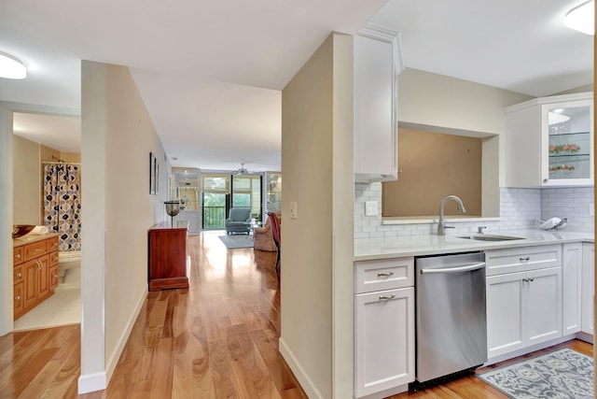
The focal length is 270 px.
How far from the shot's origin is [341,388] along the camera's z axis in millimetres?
1445

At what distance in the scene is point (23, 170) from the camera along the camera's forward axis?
4.18 meters

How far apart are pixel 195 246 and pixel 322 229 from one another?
642cm

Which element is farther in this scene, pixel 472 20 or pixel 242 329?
pixel 242 329

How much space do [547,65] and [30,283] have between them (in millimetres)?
5583

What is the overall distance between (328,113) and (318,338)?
129 cm

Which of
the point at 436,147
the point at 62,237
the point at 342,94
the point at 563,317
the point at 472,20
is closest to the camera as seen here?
the point at 342,94

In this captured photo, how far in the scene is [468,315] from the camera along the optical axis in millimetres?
1800

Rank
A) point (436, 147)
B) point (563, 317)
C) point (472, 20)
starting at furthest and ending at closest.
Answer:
point (436, 147)
point (563, 317)
point (472, 20)

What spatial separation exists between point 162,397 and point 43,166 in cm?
480

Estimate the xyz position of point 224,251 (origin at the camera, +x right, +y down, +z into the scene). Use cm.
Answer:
(-174, 122, 642)

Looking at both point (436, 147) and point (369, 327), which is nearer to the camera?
point (369, 327)

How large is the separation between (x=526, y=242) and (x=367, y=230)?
45.1 inches

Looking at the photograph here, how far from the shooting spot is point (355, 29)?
4.77 ft

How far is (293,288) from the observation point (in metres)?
1.99

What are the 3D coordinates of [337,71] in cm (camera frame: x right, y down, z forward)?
(21, -69, 147)

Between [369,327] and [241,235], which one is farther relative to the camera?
[241,235]

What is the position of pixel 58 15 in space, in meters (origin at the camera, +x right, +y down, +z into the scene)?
(-1.19, -0.91, 1.36)

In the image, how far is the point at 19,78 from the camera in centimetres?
201

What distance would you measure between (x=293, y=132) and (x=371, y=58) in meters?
0.70

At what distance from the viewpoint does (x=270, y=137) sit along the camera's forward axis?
5.02 m

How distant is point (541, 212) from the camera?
308 centimetres

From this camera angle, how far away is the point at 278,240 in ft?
15.3
